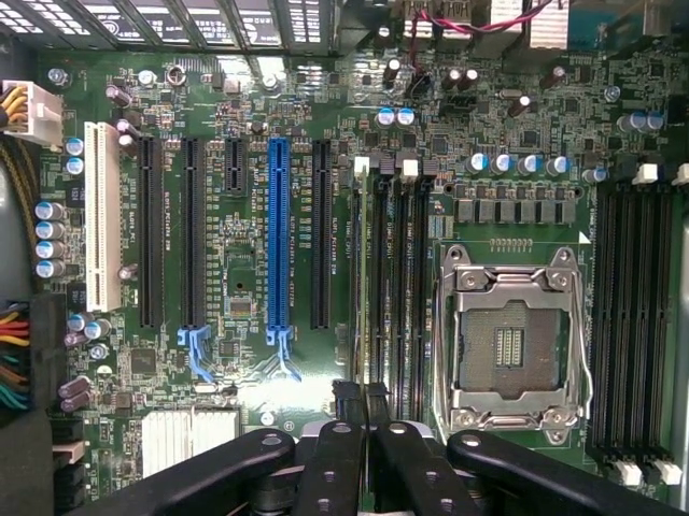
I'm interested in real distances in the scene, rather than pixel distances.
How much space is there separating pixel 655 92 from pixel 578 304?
11.6 cm

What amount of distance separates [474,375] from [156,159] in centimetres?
18.9

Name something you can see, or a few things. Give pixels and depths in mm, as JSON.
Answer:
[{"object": "socket", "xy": [506, 333], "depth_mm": 214}]

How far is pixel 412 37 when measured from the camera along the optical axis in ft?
0.628

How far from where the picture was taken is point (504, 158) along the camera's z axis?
0.205m

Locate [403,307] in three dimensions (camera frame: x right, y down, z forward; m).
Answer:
(0.030, 0.023, 0.212)

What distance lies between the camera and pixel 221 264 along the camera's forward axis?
20.9cm

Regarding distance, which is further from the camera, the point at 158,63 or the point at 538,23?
the point at 158,63

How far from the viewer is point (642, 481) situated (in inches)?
8.74

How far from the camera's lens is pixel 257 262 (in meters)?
0.210

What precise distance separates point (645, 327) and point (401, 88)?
176mm

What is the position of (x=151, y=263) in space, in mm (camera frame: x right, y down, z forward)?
(-92, 0, 203)

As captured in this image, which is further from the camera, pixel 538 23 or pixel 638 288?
pixel 638 288

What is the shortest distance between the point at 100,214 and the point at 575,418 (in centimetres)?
25.3

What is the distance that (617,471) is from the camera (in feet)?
0.682

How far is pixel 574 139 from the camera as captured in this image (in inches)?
8.42

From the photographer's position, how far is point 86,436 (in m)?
0.210
